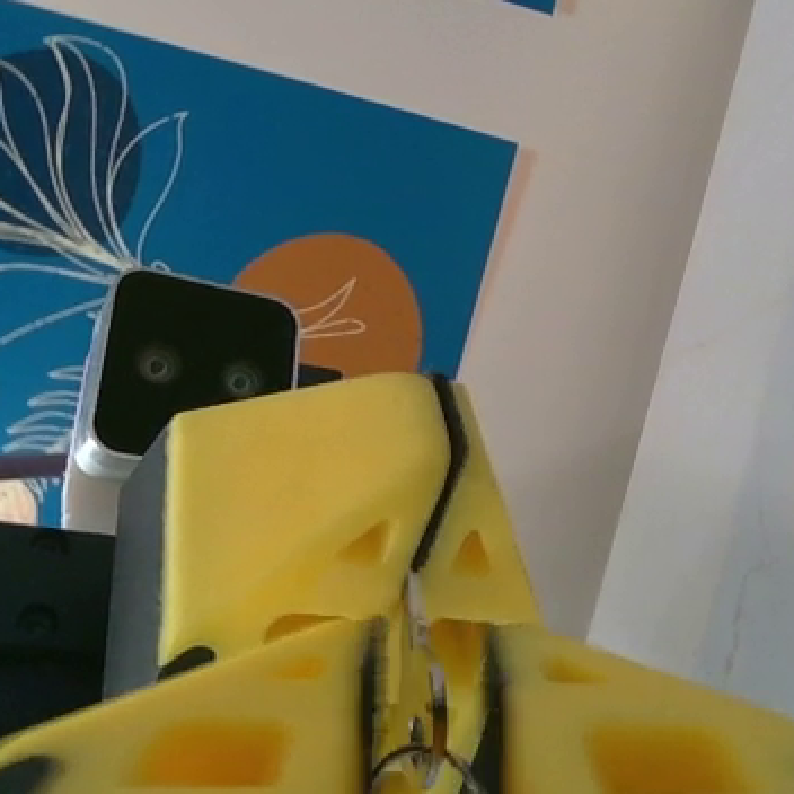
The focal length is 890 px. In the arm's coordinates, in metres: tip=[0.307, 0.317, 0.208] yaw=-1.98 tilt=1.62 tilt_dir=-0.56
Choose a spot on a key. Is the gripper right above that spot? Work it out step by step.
Key: at (436, 704)
Spot straight below the gripper: (434, 665)
Gap right in the picture ≈ -0.009 m
Gap up in the picture ≈ 0.007 m (as if seen from straight overhead; perspective puts the point's pixel below the landing spot)
Picture right, in the arm's axes = (cos(yaw), sin(yaw)) = (cos(-1.98), sin(-1.98)) = (-0.398, -0.917)
Picture up, in the arm's axes = (-sin(yaw), cos(yaw)) = (0.917, -0.398)
Move = gap right × picture right + gap up × picture up = -0.009 × (-0.398, -0.917) + 0.007 × (0.917, -0.398) = (0.010, 0.005) m
Target = tip + move = (0.307, 0.317) + (0.010, 0.005) = (0.317, 0.322) m
Length of the move = √(0.010² + 0.005²) = 0.011 m
Lined up (within 0.02 m)? 0.011 < 0.02, so yes
